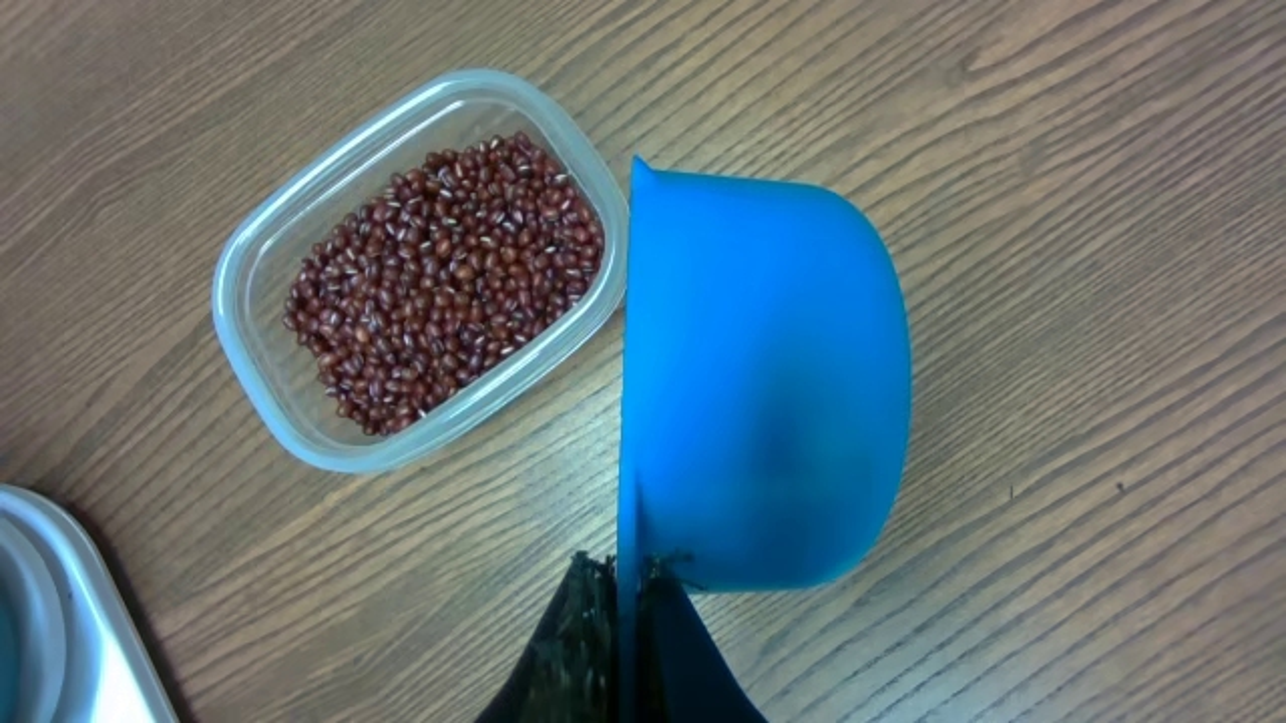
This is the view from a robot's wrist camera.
In reality, the bowl @ 475,103 is 16.1 cm wide.
Judging by eye, the bowl @ 475,103 is 25.7 cm from the camera.
